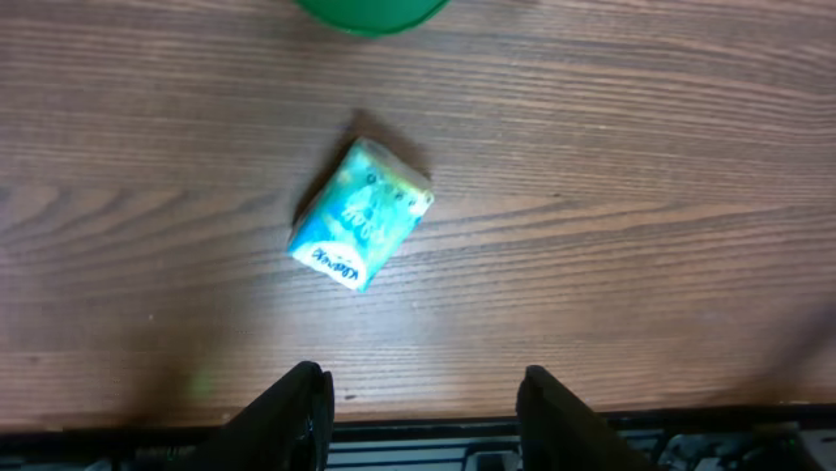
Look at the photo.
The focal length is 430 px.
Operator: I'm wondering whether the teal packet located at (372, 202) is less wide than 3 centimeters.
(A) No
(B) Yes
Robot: (A) No
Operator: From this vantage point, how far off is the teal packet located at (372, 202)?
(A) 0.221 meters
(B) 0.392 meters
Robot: (A) 0.221 meters
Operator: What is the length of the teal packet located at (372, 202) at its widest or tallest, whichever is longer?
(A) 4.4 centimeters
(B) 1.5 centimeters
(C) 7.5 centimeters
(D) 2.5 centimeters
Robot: (C) 7.5 centimeters
